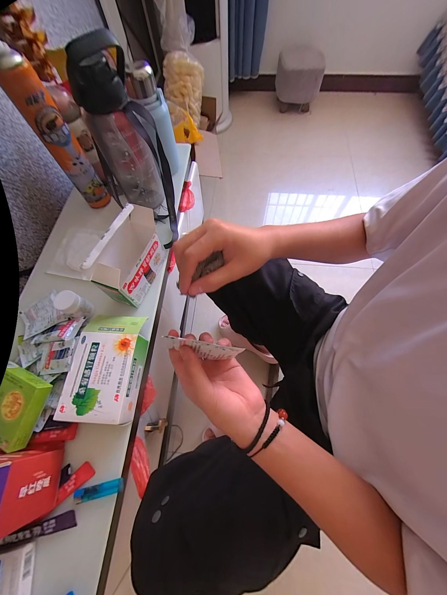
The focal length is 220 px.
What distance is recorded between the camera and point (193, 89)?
3.377ft

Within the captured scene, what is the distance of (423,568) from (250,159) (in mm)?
1552

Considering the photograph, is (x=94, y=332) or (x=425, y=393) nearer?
(x=425, y=393)

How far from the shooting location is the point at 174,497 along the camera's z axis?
1.129 feet

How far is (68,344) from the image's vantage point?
1.364 ft

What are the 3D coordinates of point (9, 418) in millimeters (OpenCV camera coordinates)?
(-356, 202, 366)

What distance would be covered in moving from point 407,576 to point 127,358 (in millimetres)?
430

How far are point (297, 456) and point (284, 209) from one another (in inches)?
111.40

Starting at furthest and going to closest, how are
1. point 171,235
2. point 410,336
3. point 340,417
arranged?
point 171,235, point 340,417, point 410,336

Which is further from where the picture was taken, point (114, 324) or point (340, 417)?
point (114, 324)

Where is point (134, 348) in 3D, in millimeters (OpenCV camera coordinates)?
(-166, 96, 408)

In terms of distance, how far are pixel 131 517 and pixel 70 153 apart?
86.4 cm

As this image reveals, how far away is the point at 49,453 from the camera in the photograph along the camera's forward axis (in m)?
0.355

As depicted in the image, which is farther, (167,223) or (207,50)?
(207,50)

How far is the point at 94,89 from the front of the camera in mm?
380

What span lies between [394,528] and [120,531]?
583 millimetres

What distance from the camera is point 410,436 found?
0.218m

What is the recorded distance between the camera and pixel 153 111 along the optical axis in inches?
20.67

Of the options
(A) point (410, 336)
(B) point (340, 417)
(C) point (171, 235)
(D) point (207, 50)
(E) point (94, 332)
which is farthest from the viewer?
(D) point (207, 50)

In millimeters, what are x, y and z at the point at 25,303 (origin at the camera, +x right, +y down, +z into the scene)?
(-464, 15, 515)

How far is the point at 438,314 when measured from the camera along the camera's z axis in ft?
0.655

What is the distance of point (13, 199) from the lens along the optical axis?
59.0cm

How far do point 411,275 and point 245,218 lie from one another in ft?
3.796
